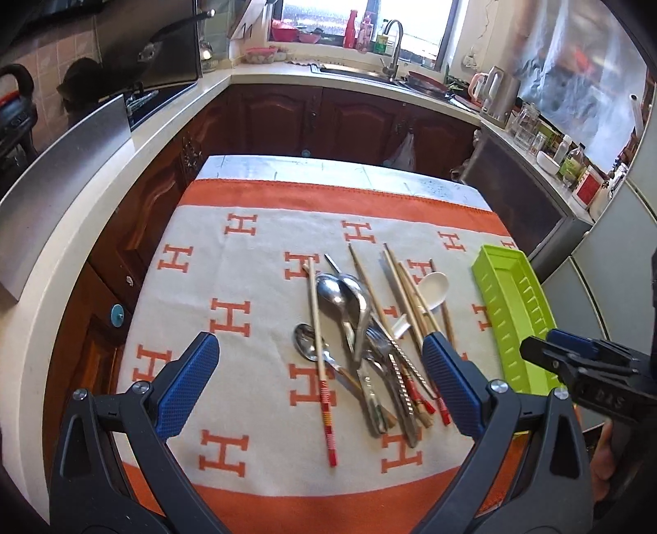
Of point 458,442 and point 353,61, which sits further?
point 353,61

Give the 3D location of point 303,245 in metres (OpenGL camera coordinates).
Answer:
(-0.025, 0.017, -0.344)

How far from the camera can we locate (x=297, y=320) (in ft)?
0.897

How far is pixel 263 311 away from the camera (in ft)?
0.898

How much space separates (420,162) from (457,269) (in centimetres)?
86.3

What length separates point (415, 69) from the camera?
1.119 metres

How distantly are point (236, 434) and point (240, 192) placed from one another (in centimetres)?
35.5

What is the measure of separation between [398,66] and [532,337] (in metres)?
1.536

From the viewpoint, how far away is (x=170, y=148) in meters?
0.425

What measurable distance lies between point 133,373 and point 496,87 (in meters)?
1.507

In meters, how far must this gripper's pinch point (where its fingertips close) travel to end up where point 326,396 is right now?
0.136

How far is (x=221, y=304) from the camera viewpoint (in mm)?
269

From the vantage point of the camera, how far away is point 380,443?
195mm

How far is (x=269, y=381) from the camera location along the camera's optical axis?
22.4 cm

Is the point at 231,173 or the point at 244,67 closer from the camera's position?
the point at 231,173

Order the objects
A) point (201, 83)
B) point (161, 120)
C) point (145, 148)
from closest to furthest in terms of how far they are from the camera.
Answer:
point (145, 148) < point (161, 120) < point (201, 83)

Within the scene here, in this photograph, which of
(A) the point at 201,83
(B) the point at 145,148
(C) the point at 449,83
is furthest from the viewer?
(C) the point at 449,83

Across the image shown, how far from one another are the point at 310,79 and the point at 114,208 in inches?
31.38

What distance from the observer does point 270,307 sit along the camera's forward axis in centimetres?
27.8

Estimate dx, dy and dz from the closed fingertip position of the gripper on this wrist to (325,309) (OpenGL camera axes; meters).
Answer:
(0.004, -0.025, -0.156)

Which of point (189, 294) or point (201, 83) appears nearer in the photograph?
point (189, 294)

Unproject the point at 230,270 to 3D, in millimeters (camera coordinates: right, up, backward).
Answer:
(-114, -16, -301)

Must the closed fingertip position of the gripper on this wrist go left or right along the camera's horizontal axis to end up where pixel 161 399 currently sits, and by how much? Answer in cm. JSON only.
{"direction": "left", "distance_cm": 5.3}

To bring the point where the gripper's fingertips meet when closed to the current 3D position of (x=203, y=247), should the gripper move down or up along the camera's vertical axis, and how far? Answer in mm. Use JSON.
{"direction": "up", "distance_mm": 49}

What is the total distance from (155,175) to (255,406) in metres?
0.436

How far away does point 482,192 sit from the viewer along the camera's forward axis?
91.8 cm

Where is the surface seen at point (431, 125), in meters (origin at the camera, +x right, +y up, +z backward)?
(0.472, 0.571, -0.907)
